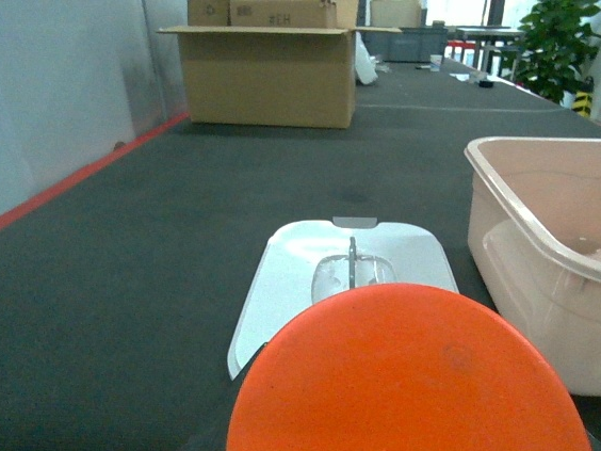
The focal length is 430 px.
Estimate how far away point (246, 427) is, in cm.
6.5
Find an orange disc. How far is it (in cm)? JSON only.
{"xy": [413, 409], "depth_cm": 6.3}
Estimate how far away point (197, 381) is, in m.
0.388
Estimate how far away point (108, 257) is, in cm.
57.4
